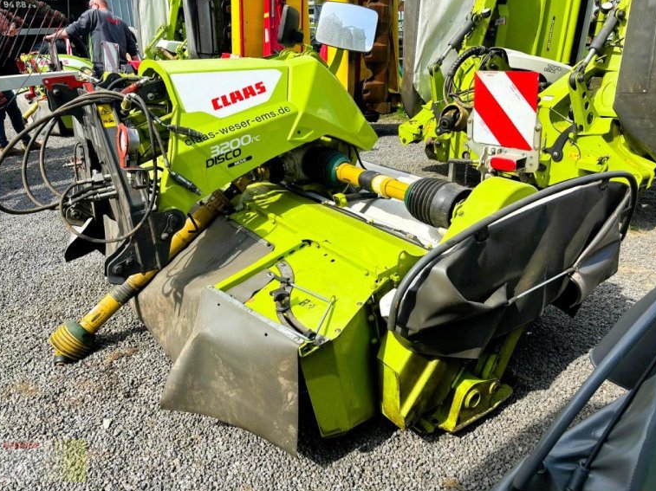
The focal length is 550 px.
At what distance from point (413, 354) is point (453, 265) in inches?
17.0

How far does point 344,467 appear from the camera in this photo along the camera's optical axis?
7.44 feet

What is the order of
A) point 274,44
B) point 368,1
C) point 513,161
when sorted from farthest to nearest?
point 368,1 > point 274,44 > point 513,161

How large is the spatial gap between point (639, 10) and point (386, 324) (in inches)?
132

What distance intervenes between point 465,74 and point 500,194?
3.55 meters

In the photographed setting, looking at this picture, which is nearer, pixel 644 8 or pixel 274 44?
pixel 644 8

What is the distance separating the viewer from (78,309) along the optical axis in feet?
11.5

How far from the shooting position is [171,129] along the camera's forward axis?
2.55 m

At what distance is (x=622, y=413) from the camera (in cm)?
140

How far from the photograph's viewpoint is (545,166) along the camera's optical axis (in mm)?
4766

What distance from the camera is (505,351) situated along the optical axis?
2.49 meters

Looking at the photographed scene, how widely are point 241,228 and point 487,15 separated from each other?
11.9 feet

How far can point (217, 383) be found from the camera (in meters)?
2.33

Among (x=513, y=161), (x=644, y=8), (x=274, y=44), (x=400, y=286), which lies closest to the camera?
(x=400, y=286)

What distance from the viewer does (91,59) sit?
8708 mm

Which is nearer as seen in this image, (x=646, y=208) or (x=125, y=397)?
(x=125, y=397)

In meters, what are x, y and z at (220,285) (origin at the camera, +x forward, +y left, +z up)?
(2.51, 0.49, -0.18)

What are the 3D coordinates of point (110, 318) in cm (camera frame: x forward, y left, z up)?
(326, 128, -43)

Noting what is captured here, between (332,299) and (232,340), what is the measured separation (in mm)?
439

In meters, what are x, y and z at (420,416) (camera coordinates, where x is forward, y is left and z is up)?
(2.37, -0.40, -0.73)

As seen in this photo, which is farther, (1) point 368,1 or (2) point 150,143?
(1) point 368,1

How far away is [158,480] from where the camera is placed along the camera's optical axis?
7.26 feet

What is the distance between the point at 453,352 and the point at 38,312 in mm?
2642
